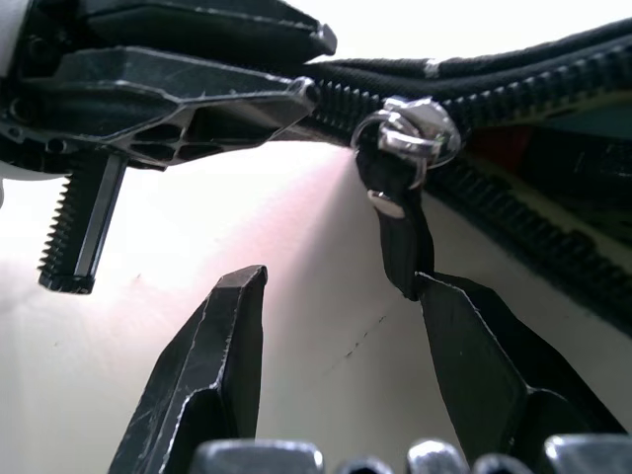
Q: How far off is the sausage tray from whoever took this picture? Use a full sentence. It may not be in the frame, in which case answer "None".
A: None
Q: Point to a silver zipper slider, then give the depth in cm. It may not be in the frame, in which case answer "None".
A: column 410, row 129, 7.5 cm
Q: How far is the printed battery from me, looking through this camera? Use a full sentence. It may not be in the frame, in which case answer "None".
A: None
